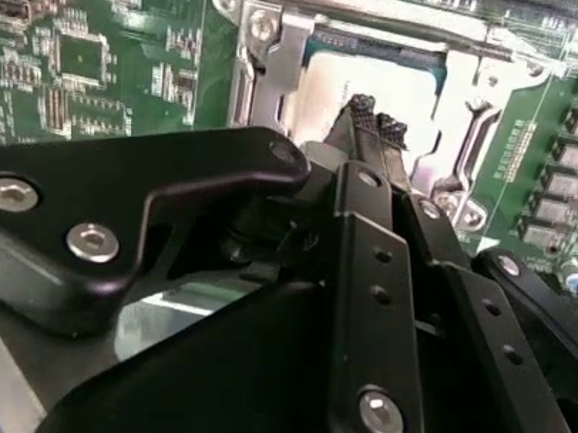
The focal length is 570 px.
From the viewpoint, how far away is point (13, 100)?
195 millimetres

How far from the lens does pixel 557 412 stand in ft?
0.248

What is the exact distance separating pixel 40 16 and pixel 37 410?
0.148 m

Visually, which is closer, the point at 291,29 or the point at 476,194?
the point at 291,29

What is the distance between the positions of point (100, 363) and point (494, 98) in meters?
0.137

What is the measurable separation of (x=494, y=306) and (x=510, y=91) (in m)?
0.095

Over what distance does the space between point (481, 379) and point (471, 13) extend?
0.115m

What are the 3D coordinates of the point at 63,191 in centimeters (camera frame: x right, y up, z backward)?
(-3.1, 0.3, -7.9)

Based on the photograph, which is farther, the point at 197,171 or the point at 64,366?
the point at 197,171

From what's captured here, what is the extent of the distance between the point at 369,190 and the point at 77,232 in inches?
2.45

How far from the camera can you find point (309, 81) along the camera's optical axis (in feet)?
0.552

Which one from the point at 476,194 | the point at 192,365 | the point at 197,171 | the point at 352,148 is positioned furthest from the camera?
the point at 476,194

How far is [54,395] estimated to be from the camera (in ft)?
0.218

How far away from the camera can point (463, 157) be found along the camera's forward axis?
0.177 meters

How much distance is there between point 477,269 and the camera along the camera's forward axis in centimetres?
11.5

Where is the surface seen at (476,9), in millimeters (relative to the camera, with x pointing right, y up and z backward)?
(53, 59, -154)

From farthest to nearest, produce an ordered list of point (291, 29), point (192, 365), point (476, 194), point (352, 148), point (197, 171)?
point (476, 194) > point (291, 29) > point (352, 148) > point (197, 171) > point (192, 365)

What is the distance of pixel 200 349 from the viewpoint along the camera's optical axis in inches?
2.82

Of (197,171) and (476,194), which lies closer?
(197,171)

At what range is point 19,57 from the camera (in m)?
0.186

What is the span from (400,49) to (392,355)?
4.47 inches

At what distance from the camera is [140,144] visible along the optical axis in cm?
9.6

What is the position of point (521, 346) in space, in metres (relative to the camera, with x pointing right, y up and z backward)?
(0.036, -0.020, -0.086)
